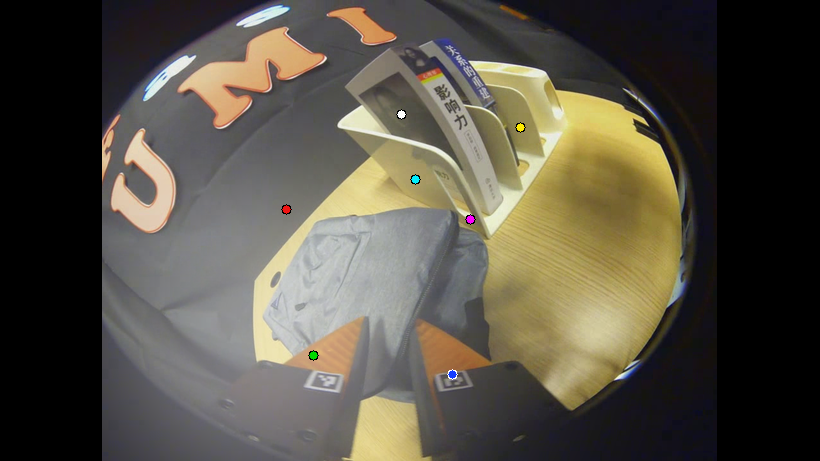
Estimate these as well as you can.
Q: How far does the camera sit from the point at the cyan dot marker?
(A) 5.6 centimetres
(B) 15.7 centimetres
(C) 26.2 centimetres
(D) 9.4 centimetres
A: (C)
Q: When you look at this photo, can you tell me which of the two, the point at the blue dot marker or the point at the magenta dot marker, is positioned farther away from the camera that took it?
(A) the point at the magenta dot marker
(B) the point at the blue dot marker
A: (A)
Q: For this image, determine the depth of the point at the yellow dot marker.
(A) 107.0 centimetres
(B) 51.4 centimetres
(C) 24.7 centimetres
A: (C)
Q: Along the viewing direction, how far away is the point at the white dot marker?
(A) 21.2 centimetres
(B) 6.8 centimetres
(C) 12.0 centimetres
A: (A)
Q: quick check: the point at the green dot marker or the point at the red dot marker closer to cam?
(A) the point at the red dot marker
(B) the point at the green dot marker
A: (B)
